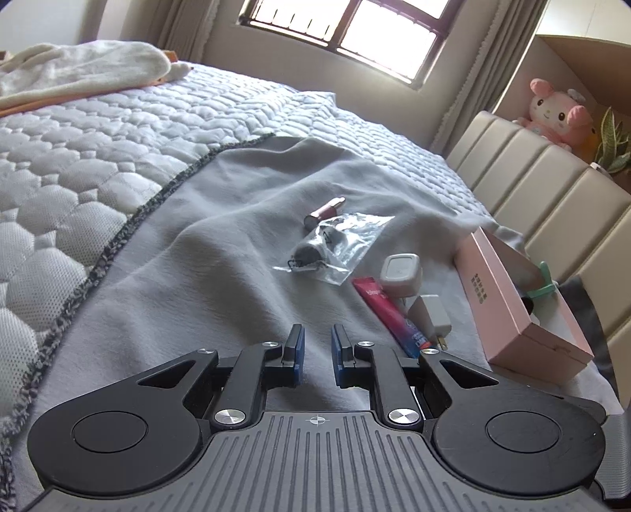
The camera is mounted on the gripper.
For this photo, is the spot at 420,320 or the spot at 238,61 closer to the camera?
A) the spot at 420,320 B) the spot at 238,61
A) the spot at 420,320
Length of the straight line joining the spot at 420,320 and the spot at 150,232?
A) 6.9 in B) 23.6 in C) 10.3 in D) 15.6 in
C) 10.3 in
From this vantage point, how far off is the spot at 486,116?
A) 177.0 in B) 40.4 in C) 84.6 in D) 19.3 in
B) 40.4 in
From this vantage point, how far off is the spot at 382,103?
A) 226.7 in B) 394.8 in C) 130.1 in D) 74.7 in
D) 74.7 in
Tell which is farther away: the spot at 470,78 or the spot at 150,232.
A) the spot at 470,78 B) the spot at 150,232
A) the spot at 470,78
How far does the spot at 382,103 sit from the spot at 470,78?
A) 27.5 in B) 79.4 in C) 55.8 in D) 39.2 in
A) 27.5 in
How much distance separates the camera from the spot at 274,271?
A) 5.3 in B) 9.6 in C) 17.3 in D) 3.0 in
B) 9.6 in
